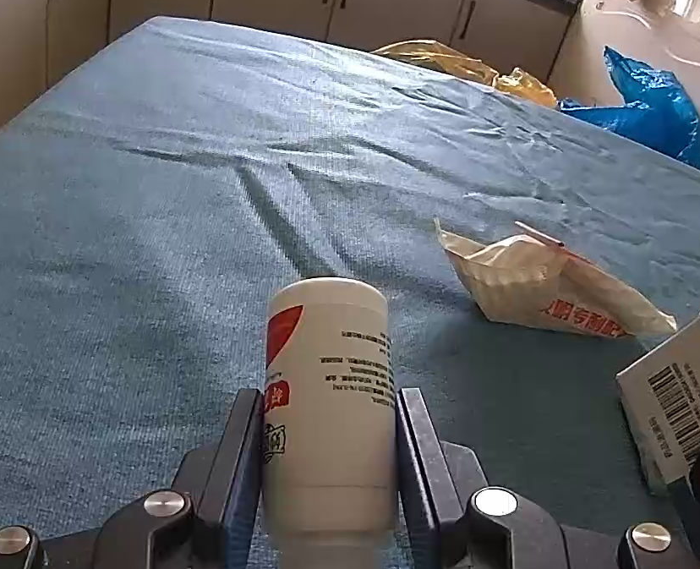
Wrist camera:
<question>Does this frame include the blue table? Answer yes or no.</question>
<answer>yes</answer>
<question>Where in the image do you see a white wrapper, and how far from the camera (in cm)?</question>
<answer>(537, 287), 21 centimeters</answer>
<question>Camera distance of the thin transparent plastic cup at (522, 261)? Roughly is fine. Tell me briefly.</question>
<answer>I can't find the thin transparent plastic cup in this picture.</answer>
